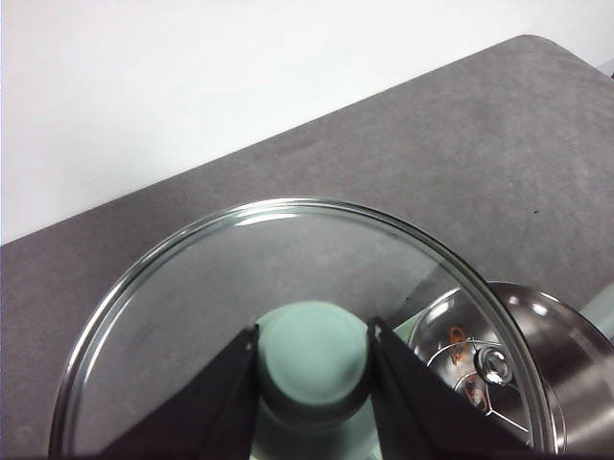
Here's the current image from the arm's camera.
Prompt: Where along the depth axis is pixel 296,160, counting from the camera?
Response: roughly 57.6 cm

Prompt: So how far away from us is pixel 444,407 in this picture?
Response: roughly 7.7 cm

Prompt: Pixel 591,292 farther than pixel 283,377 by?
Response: roughly 39.6 cm

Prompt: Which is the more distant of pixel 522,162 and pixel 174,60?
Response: pixel 522,162

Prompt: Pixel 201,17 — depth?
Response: roughly 42.6 cm

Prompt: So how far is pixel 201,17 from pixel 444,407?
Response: roughly 44.2 cm

